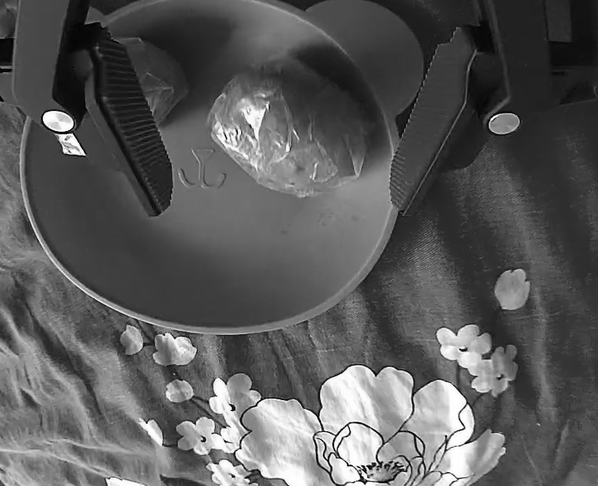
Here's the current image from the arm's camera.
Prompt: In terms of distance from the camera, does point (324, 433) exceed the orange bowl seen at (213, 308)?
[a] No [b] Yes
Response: b

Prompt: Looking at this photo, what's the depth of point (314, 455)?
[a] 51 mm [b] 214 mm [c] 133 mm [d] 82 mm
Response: b

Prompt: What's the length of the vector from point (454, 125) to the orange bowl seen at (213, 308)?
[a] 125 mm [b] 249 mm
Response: a

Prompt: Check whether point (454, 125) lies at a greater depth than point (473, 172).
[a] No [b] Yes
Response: a

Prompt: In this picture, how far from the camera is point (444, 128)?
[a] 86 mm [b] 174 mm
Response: a

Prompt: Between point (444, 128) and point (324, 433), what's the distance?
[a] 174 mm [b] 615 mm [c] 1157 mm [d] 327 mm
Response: a

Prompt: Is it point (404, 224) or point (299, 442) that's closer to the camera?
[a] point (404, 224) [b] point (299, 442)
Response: a

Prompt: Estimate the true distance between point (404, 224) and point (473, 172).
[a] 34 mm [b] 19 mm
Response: a

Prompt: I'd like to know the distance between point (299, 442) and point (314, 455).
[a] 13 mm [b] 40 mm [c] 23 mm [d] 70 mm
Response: a

